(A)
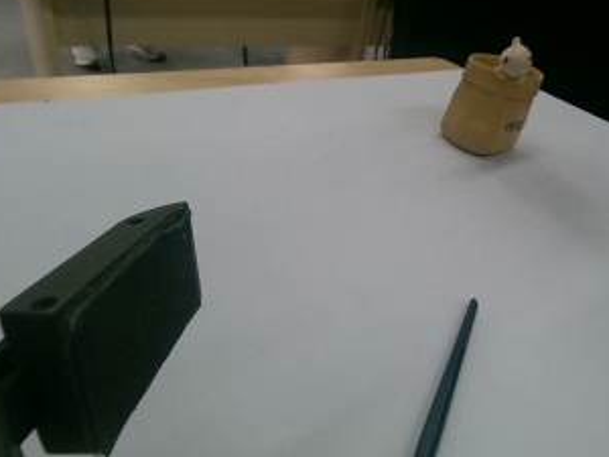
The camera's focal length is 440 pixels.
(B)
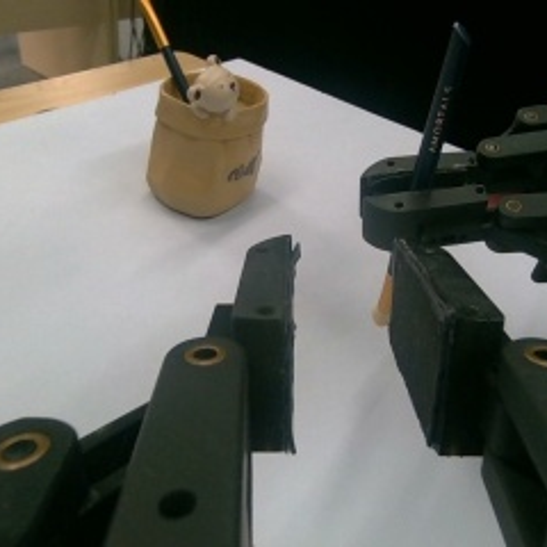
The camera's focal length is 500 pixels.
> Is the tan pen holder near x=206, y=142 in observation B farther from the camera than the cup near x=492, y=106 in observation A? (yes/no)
No.
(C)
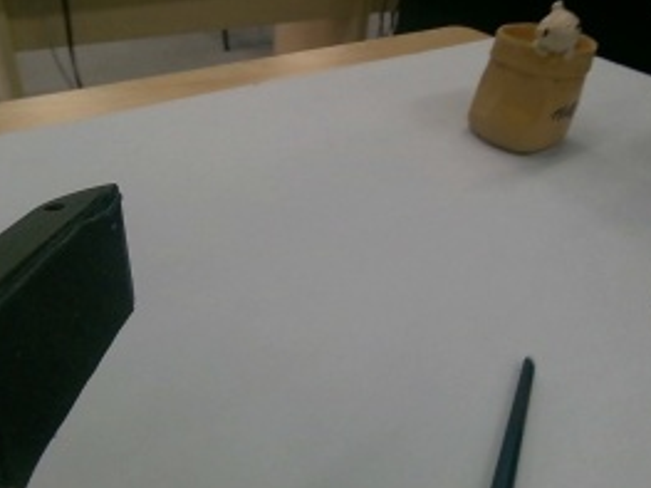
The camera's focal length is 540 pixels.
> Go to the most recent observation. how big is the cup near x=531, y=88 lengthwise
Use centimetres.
10.4 cm.
